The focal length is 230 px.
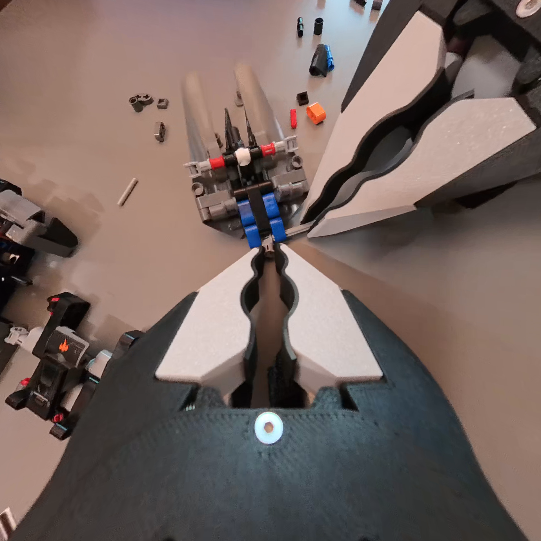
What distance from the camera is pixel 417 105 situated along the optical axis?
0.316 feet

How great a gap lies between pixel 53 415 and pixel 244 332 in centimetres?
14.4

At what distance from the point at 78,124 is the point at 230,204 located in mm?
171

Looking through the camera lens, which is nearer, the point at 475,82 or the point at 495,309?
the point at 475,82

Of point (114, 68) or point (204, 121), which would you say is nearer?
point (204, 121)

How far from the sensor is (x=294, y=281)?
10.0 cm

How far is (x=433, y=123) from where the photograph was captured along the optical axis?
0.302 feet

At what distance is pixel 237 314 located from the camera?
8.3cm

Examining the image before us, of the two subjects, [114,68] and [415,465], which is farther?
[114,68]

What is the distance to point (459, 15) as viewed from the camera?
0.264 ft

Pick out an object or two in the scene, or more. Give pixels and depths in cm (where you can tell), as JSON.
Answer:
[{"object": "small grey connector", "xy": [268, 245]}, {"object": "grey table", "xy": [87, 58], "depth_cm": 21.0}, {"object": "grey winged lego assembly", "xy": [248, 175], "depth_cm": 14.4}]

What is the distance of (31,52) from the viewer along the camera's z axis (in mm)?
217

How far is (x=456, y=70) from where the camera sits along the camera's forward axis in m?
0.099

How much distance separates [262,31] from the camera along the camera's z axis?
0.664ft

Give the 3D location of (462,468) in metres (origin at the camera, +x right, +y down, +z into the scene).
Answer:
(0.039, 0.041, 0.047)

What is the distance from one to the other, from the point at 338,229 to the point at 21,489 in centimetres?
24.1

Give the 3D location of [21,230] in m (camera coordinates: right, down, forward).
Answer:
(-0.150, -0.024, 0.137)

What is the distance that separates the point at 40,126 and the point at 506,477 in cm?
40.2
